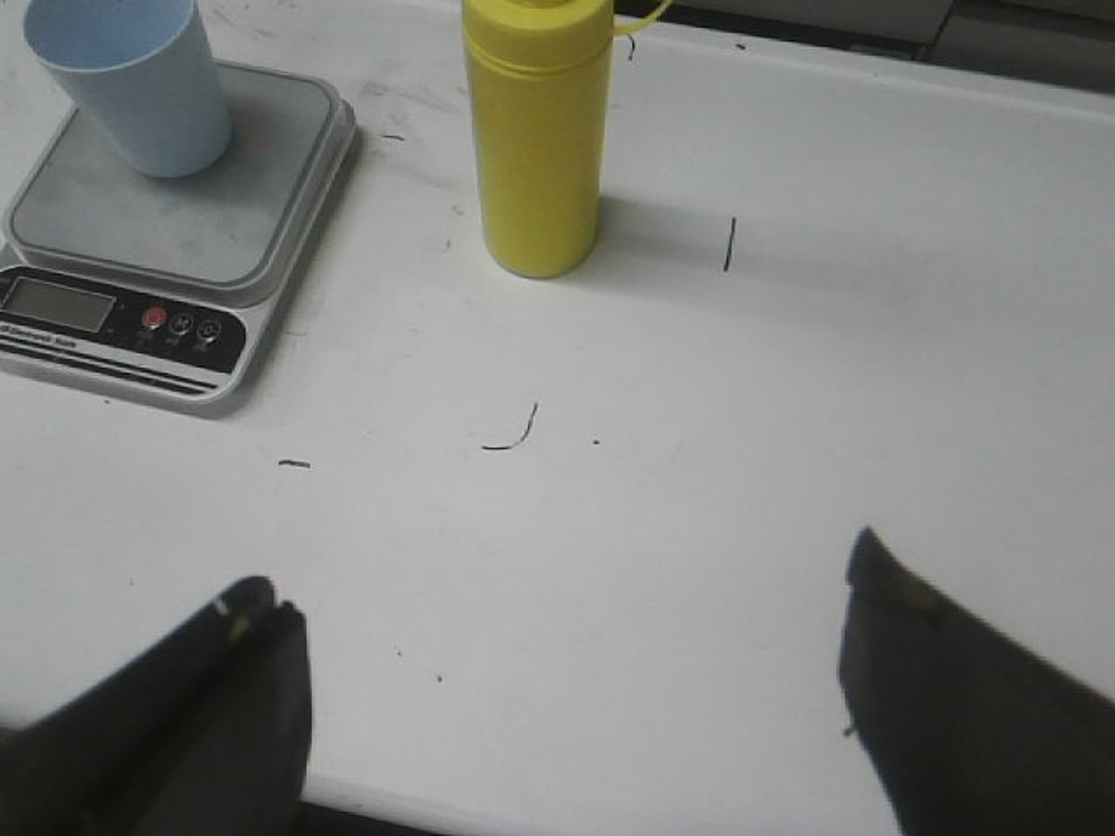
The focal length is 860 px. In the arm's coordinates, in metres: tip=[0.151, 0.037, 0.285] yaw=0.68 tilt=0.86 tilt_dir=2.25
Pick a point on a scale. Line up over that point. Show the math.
Scale: pixel (145, 286)
Where the gripper would land: (578, 795)
Error right in the image ≈ -0.212 m
Error up in the image ≈ 0.234 m
Image right, in the arm's axes = (cos(yaw), sin(yaw)) = (cos(0.68), sin(0.68)) = (0.778, 0.629)
Image up, in the arm's axes = (-sin(yaw), cos(yaw)) = (-0.629, 0.778)
Move = error right * image right + error up * image up = -0.212 * (0.778, 0.629) + 0.234 * (-0.629, 0.778) = (-0.312, 0.049) m
Goal = tip + move = (0.151, 0.037) + (-0.312, 0.049) = (-0.161, 0.086) m
Length of the move = sqrt((-0.312)^2 + 0.049^2) = 0.316 m
Lined up before the move (within 0.02 m)? 0.316 >= 0.02, so no
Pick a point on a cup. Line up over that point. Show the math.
Cup: pixel (133, 65)
Where the gripper would land: (578, 795)
Error right in the image ≈ -0.181 m
Error up in the image ≈ 0.275 m
Image right, in the arm's axes = (cos(yaw), sin(yaw)) = (cos(0.68), sin(0.68)) = (0.778, 0.629)
Image up, in the arm's axes = (-sin(yaw), cos(yaw)) = (-0.629, 0.778)
Move = error right * image right + error up * image up = -0.181 * (0.778, 0.629) + 0.275 * (-0.629, 0.778) = (-0.314, 0.100) m
Goal = tip + move = (0.151, 0.037) + (-0.314, 0.100) = (-0.163, 0.137) m
Length of the move = sqrt((-0.314)^2 + 0.100^2) = 0.330 m
Lined up before the move (within 0.02 m)? 0.330 >= 0.02, so no
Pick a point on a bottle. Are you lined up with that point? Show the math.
Bottle: pixel (540, 53)
Where the gripper would land: (578, 795)
Error right in the image ≈ -0.007 m
Error up in the image ≈ 0.246 m
Image right, in the arm's axes = (cos(yaw), sin(yaw)) = (cos(0.68), sin(0.68)) = (0.778, 0.629)
Image up, in the arm's axes = (-sin(yaw), cos(yaw)) = (-0.629, 0.778)
Move = error right * image right + error up * image up = -0.007 * (0.778, 0.629) + 0.246 * (-0.629, 0.778) = (-0.160, 0.187) m
Goal = tip + move = (0.151, 0.037) + (-0.160, 0.187) = (-0.009, 0.224) m
Length of the move = sqrt((-0.160)^2 + 0.187^2) = 0.246 m
Lined up (within 0.02 m)? 0.246 >= 0.02, so no
